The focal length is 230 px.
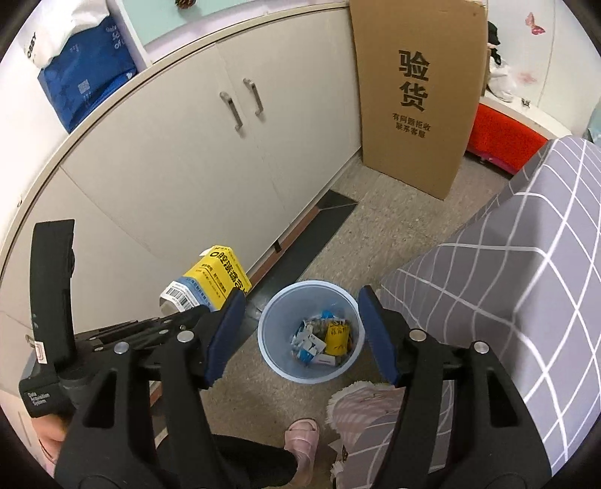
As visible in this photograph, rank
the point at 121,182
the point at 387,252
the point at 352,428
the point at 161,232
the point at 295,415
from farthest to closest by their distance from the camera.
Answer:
1. the point at 387,252
2. the point at 295,415
3. the point at 161,232
4. the point at 121,182
5. the point at 352,428

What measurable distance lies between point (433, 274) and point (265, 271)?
0.756 m

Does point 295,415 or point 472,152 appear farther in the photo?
point 472,152

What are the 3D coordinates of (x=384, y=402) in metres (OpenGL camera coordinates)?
(0.096, -0.199, -0.204)

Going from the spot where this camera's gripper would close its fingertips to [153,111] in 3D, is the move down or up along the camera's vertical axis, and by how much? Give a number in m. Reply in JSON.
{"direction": "up", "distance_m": 0.260}

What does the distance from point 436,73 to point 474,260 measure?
0.711 metres

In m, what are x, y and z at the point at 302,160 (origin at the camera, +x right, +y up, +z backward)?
(0.001, 0.241, -0.762)

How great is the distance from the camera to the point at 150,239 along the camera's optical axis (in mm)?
445

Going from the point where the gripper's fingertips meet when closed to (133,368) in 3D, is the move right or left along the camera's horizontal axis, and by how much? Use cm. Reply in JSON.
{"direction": "left", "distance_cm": 5.8}

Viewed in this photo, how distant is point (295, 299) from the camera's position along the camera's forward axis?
598 mm

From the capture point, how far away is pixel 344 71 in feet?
2.205

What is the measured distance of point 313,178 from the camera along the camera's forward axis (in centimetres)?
86.3

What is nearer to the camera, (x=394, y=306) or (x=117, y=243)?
(x=394, y=306)

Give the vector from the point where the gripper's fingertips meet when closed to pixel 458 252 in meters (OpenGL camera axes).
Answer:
(0.120, 0.020, -0.022)

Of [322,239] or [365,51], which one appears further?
[322,239]

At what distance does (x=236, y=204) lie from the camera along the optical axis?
2.046ft

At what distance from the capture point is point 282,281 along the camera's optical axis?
33.67 inches

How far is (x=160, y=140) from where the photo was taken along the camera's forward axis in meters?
0.366

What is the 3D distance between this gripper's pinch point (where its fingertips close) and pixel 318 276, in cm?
72.1

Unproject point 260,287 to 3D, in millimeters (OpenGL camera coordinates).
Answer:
(-160, -213, -857)

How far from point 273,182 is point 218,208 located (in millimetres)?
199

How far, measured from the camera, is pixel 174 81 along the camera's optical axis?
1.052 feet

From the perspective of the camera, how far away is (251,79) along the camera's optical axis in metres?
0.451

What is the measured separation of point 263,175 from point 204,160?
0.683 ft

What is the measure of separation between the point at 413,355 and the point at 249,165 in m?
0.597

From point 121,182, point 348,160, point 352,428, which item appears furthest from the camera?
point 348,160

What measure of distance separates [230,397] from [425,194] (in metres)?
1.142
